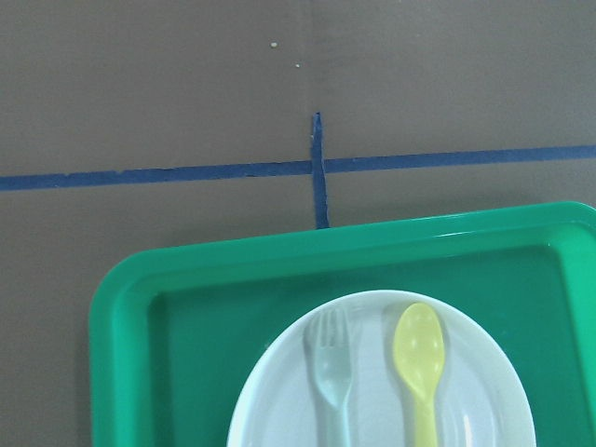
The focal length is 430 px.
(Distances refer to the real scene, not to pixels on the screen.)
| pixel (127,232) / pixel (311,277) distance | 12cm |
| pixel (268,304) depth (from camera) | 28cm |
| camera range to pixel (311,277) | 29cm |
